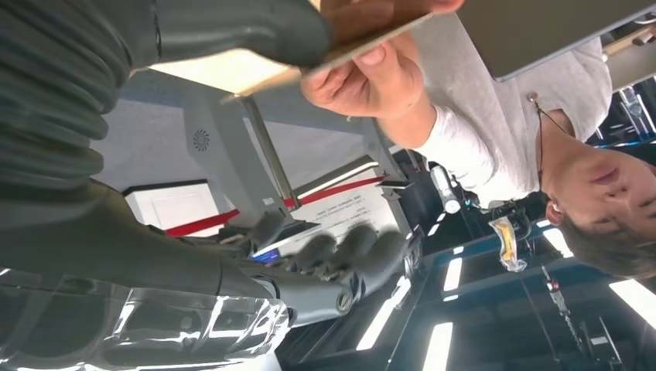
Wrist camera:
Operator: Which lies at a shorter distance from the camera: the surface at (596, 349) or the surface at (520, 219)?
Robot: surface at (596, 349)
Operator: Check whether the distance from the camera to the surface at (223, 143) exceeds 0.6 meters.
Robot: yes
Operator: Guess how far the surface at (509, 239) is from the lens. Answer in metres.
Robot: 1.78
